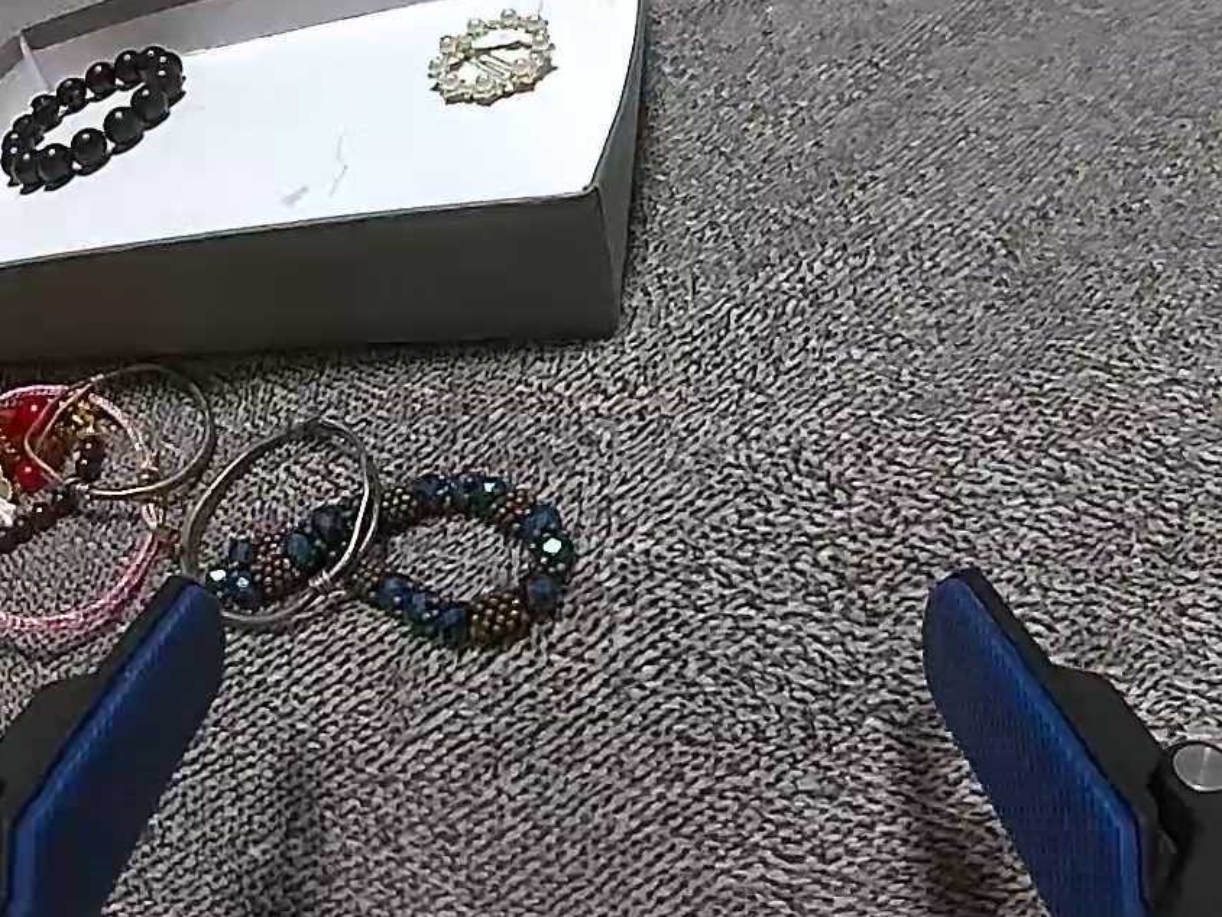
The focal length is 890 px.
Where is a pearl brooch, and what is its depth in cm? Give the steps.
Position in the image: (493, 62)
Endpoints: (431, 81), (550, 37)
Size in pixels = √((550 − 431)² + (81 − 37)²) = 127 px
Actual size ≈ 4.0 cm
Depth = focal length × actual size ÷ size in pixels = 890 × 4.0 ÷ 127 = 28.0 cm
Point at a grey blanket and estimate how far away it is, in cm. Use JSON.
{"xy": [1011, 265], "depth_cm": 18.3}
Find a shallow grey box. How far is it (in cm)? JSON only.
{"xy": [230, 308], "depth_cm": 19.1}
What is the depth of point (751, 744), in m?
0.129
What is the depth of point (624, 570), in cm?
14.8
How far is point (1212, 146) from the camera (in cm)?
20.0
